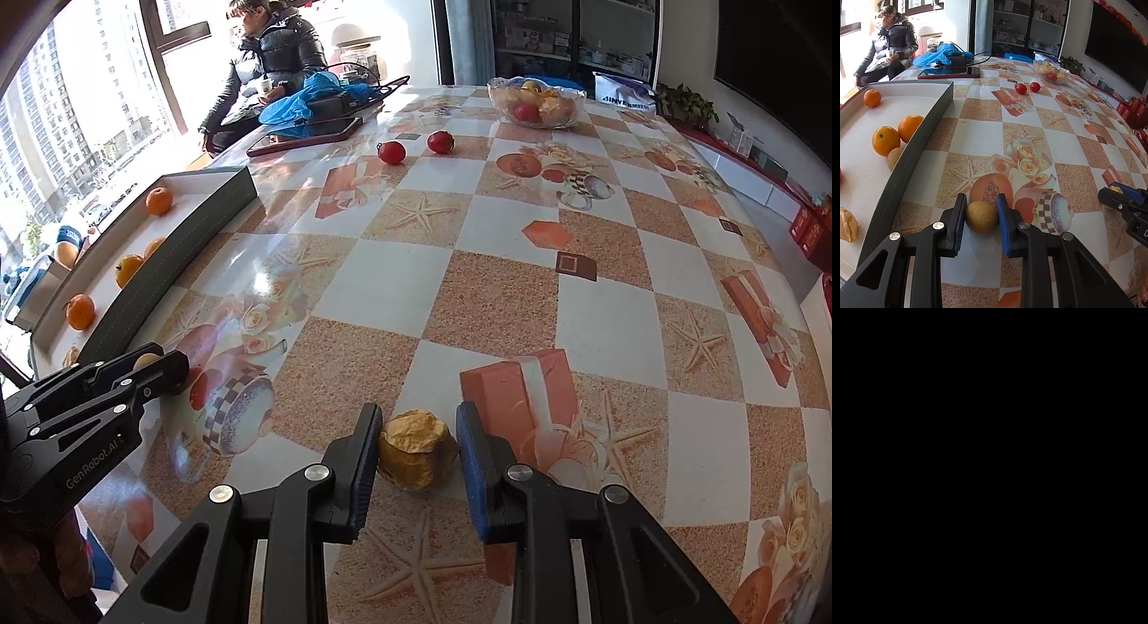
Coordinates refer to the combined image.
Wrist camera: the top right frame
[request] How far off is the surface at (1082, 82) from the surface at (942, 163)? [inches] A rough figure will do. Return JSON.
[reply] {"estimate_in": 25}
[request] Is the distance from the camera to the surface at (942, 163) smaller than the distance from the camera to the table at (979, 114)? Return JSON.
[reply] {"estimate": true}
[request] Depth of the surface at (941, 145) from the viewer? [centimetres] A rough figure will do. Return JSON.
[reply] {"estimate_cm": 16}
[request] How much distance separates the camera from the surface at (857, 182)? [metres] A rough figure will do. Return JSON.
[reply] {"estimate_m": 0.10}
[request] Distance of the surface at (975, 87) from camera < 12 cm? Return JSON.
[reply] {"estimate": false}
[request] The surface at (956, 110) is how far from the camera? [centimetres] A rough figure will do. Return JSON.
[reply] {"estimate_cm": 21}
